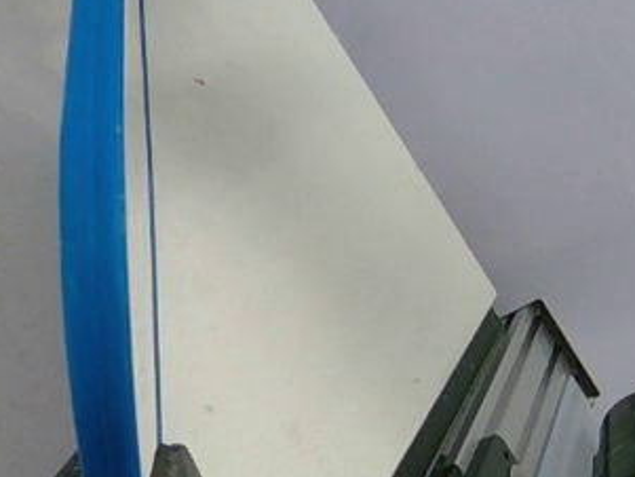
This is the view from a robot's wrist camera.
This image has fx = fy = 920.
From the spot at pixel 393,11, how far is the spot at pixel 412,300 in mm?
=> 246 millimeters
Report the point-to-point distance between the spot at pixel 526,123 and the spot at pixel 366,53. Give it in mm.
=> 131 millimeters
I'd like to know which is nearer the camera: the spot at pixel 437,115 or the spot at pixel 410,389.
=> the spot at pixel 410,389
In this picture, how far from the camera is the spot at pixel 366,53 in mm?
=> 737 millimeters
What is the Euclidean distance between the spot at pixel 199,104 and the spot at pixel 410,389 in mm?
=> 199 millimeters
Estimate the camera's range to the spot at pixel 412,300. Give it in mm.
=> 591 millimeters
